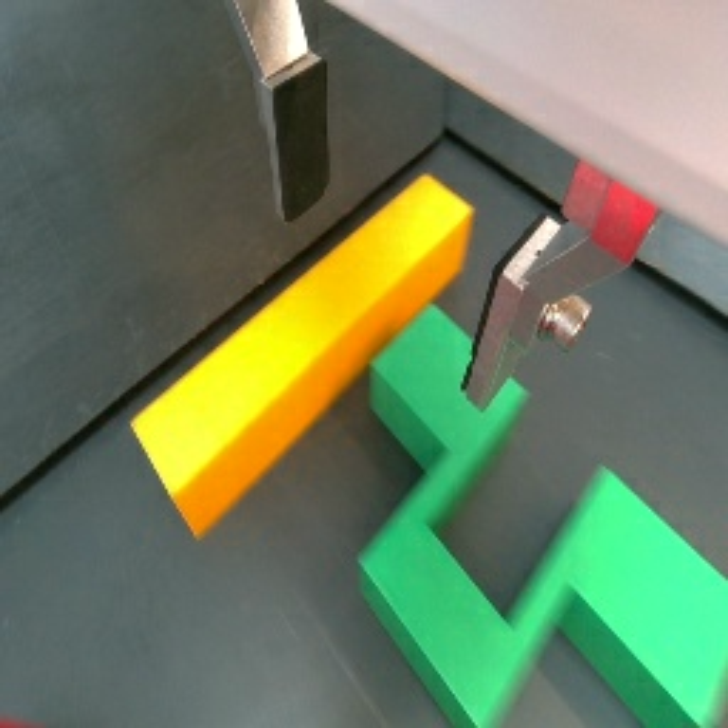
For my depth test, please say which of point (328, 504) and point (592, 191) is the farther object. point (328, 504)
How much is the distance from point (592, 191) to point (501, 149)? about 0.266 metres
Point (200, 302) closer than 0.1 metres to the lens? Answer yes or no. no
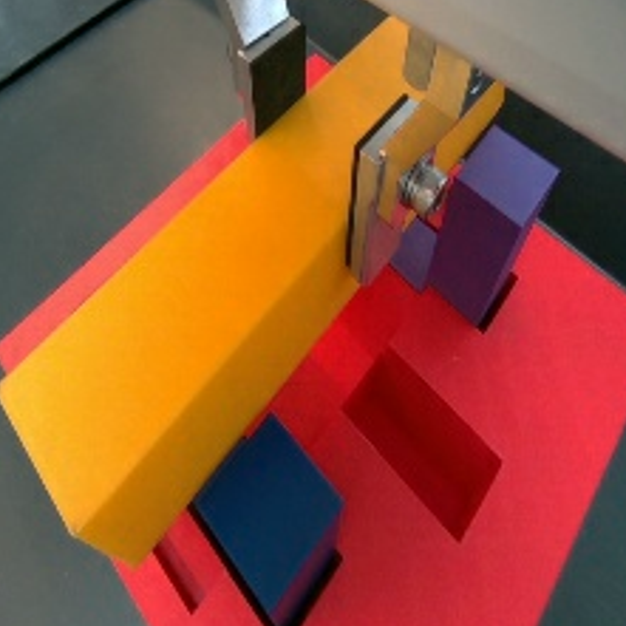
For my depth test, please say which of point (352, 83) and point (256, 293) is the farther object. point (352, 83)
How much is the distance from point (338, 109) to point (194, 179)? about 0.130 metres
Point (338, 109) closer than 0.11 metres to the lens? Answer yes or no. no
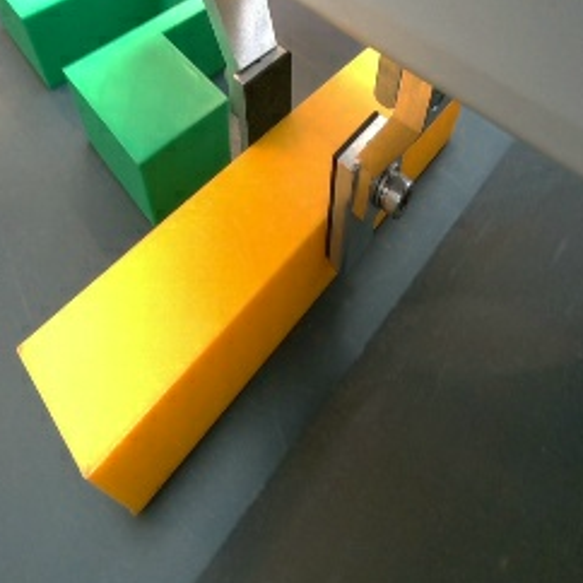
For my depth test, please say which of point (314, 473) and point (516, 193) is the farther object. point (516, 193)
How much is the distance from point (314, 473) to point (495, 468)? about 0.048 metres
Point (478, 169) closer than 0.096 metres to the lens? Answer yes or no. no
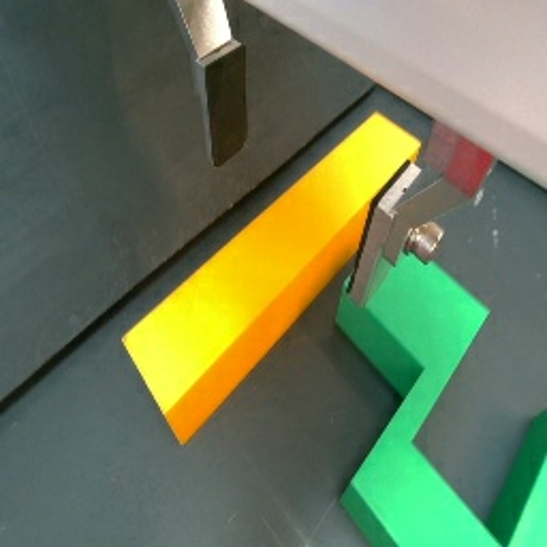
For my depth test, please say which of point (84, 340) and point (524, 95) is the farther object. point (84, 340)
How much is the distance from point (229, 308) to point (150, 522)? about 0.082 metres
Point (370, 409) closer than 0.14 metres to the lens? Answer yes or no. no
